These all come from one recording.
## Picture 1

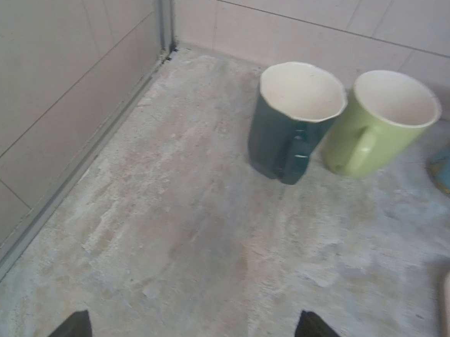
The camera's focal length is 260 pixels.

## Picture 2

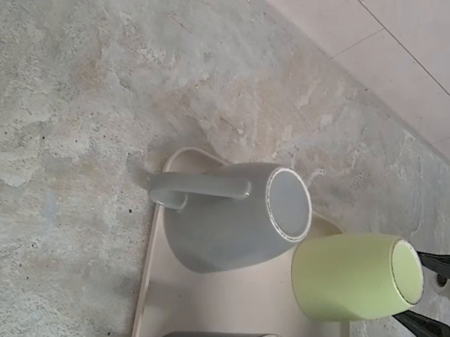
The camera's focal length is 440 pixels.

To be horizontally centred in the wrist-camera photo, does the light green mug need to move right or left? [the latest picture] left
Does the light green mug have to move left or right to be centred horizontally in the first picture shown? left
